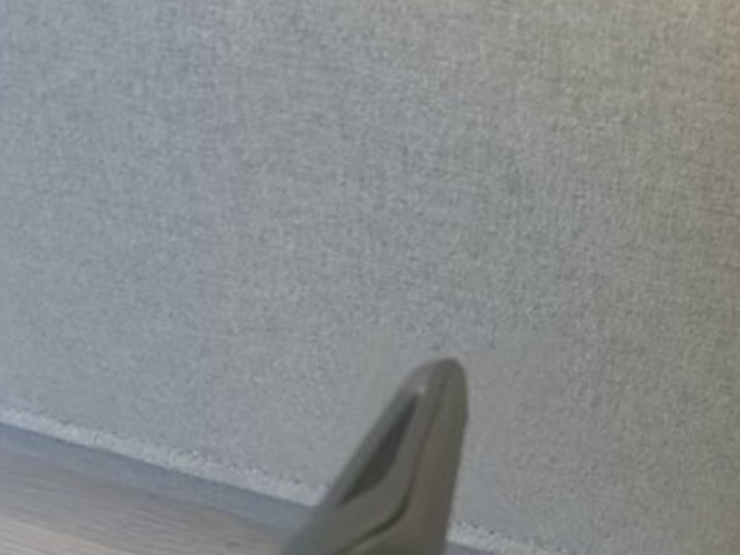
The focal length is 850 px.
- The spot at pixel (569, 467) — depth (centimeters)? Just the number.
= 26.3
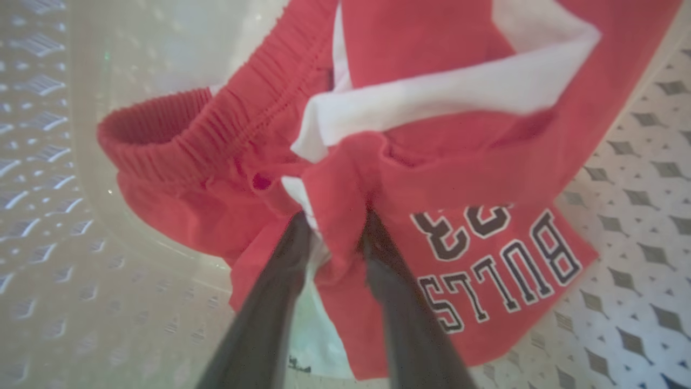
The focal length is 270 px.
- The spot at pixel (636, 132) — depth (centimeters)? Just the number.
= 9.6
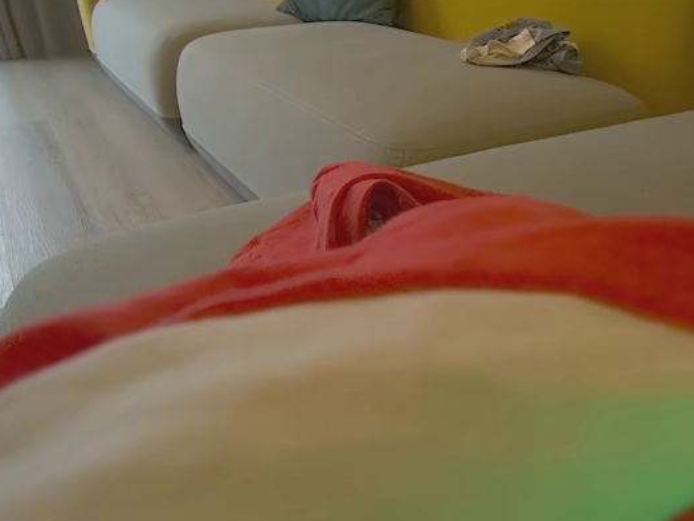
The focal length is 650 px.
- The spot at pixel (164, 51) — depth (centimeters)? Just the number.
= 177.6
